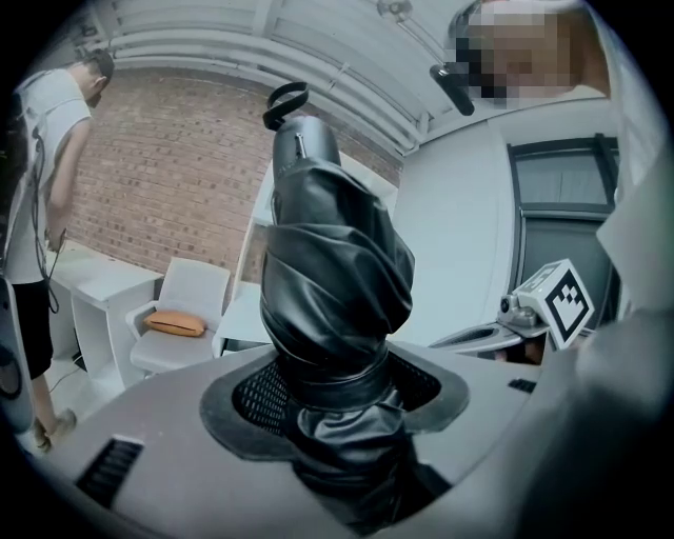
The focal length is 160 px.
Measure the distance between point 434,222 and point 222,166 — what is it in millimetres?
1770

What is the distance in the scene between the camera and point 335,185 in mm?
74

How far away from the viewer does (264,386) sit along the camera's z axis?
7.2 cm

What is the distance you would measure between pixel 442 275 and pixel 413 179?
3.646ft

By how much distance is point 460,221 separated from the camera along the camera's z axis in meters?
1.069

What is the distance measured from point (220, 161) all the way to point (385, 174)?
1.590m

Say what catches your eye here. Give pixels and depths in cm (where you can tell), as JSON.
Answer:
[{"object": "orange cushion", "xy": [176, 323]}, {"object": "folded black umbrella", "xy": [335, 275], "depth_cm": 7.1}]

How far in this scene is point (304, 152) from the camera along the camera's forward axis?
0.255ft

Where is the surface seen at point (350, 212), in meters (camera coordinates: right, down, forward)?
(0.005, -0.028, 0.078)

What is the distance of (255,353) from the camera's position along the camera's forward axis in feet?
0.272

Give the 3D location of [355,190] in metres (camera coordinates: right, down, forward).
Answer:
(0.008, -0.040, 0.077)

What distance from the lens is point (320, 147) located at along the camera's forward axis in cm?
8.2

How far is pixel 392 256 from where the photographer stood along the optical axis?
0.082m

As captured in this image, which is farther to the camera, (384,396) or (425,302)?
(425,302)

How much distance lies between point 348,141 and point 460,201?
119.1cm

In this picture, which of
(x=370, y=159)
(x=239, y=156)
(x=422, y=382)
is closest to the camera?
(x=422, y=382)

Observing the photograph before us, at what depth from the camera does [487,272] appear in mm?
857

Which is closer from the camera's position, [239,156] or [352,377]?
[352,377]
